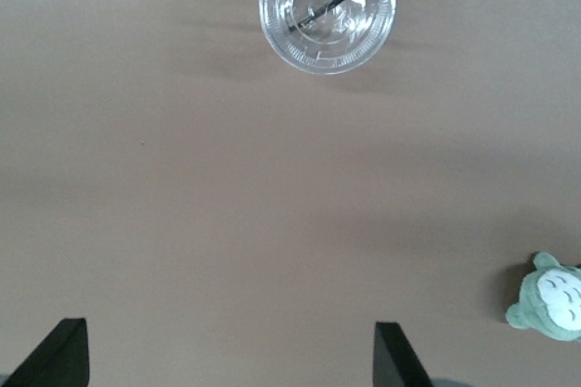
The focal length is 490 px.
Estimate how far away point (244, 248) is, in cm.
55.1
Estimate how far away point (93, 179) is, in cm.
53.2
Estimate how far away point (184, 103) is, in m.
0.509
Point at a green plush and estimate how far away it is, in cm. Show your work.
Location: (562, 304)
Edge pixels: (553, 337), (573, 267)
Size in pixels = √((573 - 553)² + (337 - 267)²) = 73 px
True size ≈ 7.7 cm
Distance = focal length · true size / size in pixels = 490 · 7.7 / 73 = 51.7 cm
